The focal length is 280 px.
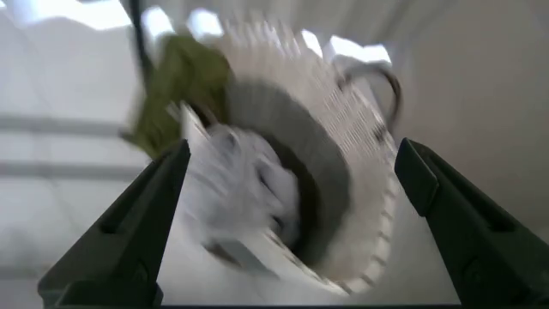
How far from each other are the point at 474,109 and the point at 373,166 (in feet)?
1.963

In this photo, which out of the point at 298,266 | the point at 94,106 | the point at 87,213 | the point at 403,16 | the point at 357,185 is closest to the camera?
the point at 298,266

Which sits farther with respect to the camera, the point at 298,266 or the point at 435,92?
the point at 435,92

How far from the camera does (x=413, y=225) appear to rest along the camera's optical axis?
950mm

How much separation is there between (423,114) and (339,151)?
60.7cm

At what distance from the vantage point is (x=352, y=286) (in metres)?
0.350

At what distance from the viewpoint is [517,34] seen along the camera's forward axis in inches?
29.79

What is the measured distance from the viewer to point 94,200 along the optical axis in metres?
0.738

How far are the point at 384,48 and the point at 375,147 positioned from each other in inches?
41.08

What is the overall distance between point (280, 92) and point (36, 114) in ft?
2.448

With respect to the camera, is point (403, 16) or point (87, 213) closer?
point (87, 213)

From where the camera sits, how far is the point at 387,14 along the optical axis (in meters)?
1.150

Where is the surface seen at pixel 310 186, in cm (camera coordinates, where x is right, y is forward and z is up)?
(9.3, 70.7, -8.1)

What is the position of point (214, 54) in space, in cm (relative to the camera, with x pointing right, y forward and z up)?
(-8.0, 37.6, 13.7)

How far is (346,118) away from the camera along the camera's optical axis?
544 mm

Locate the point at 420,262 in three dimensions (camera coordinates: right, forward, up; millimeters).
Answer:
(473, 882, -344)

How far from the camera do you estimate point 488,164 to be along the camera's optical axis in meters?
0.800

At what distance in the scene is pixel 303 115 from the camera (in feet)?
2.173

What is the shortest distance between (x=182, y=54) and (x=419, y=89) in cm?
97.4

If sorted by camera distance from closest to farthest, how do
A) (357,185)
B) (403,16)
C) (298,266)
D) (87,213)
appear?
1. (298,266)
2. (357,185)
3. (87,213)
4. (403,16)

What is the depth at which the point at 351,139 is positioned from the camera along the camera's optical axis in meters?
0.545

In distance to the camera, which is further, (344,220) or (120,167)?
(120,167)

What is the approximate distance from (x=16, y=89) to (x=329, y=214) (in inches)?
39.69
